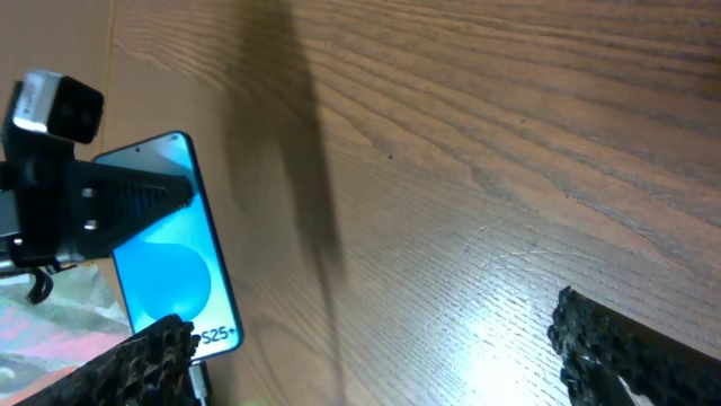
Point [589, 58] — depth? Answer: about 17.8 cm
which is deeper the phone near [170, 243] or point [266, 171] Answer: point [266, 171]
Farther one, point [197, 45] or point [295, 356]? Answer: point [197, 45]
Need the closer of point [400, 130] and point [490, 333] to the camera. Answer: point [490, 333]
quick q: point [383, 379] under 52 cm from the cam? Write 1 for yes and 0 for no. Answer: 1
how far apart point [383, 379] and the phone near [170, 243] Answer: about 17.9 cm
